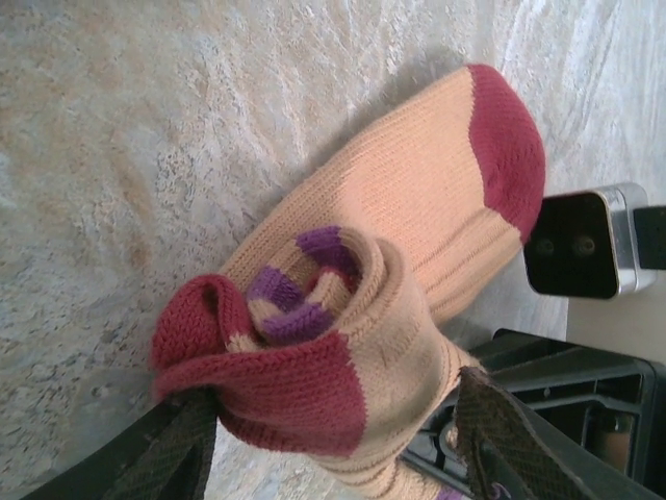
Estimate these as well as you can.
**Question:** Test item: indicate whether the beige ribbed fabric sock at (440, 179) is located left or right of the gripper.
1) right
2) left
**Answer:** 1

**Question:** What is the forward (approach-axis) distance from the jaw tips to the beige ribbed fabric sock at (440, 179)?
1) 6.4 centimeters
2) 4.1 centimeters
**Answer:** 1

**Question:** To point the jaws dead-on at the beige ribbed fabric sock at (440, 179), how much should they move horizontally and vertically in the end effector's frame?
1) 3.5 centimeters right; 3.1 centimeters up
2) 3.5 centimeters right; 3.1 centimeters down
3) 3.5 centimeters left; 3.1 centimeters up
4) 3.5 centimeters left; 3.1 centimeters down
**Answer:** 1

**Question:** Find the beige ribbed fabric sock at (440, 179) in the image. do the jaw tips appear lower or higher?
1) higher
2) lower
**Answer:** 2

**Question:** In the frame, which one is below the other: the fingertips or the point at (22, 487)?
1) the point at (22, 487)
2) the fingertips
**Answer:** 1

